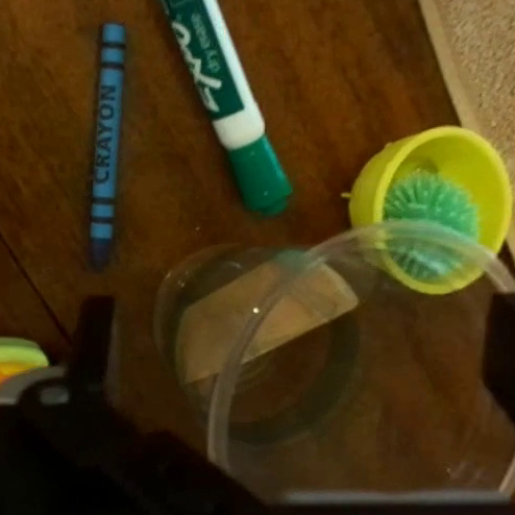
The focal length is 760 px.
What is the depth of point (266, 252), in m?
0.28
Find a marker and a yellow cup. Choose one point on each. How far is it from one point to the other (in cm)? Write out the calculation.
Marker: pixel (196, 38), depth: about 25.6 cm
Yellow cup: pixel (493, 194), depth: about 28.4 cm
Gap across the image: about 12.3 cm
Depth gap = 28.4 - 25.6 = 2.8 cm
Total distance = sqrt(gap across the image^2 + depth gap^2) = sqrt(12.3^2 + 2.8^2) = 12.6 cm
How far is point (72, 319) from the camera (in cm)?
27.0
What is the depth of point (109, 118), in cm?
26.2
